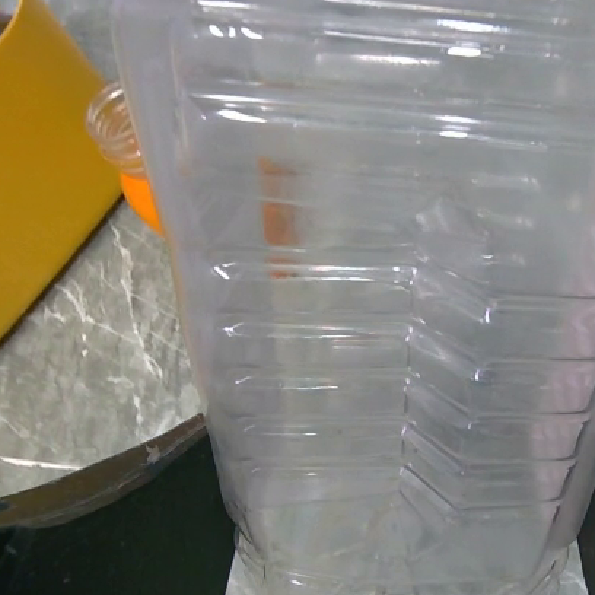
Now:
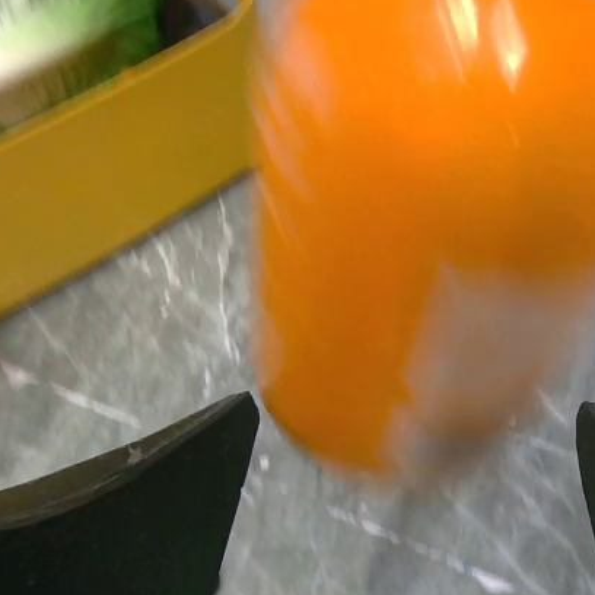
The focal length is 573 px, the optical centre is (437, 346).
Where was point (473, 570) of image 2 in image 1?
hidden
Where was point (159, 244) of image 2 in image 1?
[65, 288]
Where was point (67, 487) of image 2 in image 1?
on the gripper
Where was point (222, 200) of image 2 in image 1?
[113, 224]
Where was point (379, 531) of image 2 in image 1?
hidden
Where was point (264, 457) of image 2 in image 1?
hidden
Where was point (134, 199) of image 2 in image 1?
[10, 251]
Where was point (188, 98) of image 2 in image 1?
[5, 129]
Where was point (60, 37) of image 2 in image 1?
out of view
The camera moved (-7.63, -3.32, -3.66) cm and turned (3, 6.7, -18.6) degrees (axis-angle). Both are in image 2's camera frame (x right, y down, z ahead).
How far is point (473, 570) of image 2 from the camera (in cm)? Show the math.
Same point in image 1: hidden, so can't triangulate
Estimated depth: about 29.9 cm
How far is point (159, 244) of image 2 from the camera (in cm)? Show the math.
Same point in image 1: (65, 288)
Lens distortion: small
With the camera's turn undone = (65, 288) rotated by (-3, -6.7, 18.6) degrees = (4, 179)
Disparity in x = 4 - 159 = -155 px
Pixels from centre = 4 - 437 = -433 px
Depth = (focal length * move right - pixels from centre * move ahead) / disparity = (573 * (-7.63) - (-433) * (-3.66)) / (-155) = (-4371.99 - 1584.78) / (-155) = -5956.77 / (-155) = 38.4 cm
